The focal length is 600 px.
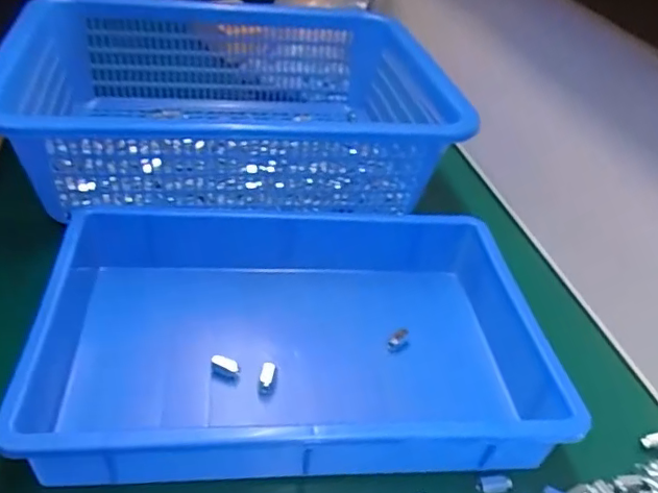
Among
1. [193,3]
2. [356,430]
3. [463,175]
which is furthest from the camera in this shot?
[193,3]

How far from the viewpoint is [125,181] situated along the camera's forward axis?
0.558m

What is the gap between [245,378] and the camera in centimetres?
45.0

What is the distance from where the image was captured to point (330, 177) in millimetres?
584

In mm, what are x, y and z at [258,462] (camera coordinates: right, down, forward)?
(-44, 135, 366)

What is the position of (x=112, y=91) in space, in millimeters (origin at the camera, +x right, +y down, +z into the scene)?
(-281, -200, 782)

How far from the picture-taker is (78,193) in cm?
55.8

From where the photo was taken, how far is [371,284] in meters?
0.564

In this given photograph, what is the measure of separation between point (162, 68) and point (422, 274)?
439 millimetres

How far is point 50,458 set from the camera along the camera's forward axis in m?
0.332

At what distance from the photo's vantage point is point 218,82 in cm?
80.6

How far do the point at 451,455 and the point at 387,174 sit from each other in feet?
0.964

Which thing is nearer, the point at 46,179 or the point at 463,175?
the point at 46,179

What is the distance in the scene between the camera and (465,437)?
0.365m

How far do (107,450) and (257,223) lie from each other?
246 mm

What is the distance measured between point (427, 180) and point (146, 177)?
280 millimetres

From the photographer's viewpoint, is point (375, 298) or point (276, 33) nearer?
point (375, 298)

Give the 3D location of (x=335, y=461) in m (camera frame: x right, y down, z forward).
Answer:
(0.004, 0.138, 0.378)

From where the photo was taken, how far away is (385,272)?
574mm

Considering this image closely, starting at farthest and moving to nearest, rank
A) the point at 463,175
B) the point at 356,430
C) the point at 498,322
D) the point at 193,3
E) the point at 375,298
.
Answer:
the point at 193,3
the point at 463,175
the point at 375,298
the point at 498,322
the point at 356,430

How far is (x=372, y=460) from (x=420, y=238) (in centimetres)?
23.4

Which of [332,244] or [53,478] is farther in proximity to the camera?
[332,244]

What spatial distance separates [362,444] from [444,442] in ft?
0.174
